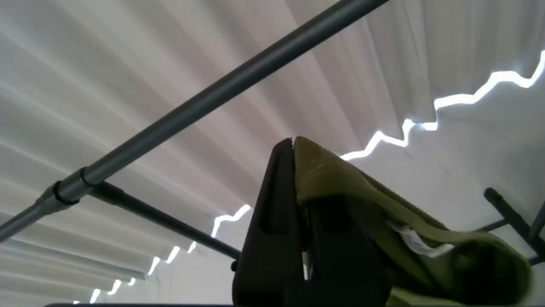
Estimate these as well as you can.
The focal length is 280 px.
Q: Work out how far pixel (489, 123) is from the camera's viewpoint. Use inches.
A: 48.9 in
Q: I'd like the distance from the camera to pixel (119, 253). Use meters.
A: 1.587 m
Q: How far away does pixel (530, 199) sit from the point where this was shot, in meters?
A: 1.016 m
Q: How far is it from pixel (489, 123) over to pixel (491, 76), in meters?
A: 0.241 m
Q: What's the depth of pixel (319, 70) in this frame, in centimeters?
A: 104.9 cm
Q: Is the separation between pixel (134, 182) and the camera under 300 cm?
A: Yes
